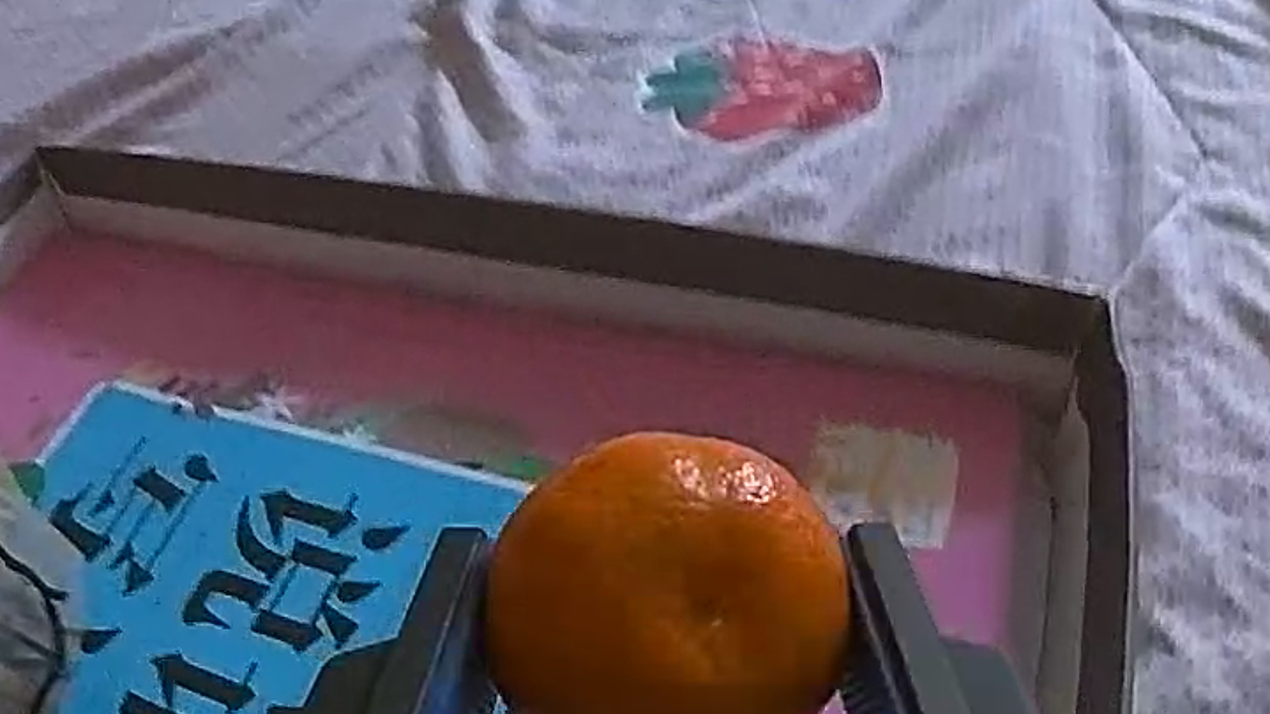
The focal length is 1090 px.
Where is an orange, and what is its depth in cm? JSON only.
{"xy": [668, 592], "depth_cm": 10.0}
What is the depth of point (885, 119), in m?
0.319
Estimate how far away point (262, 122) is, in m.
0.335
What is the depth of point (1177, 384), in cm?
23.8
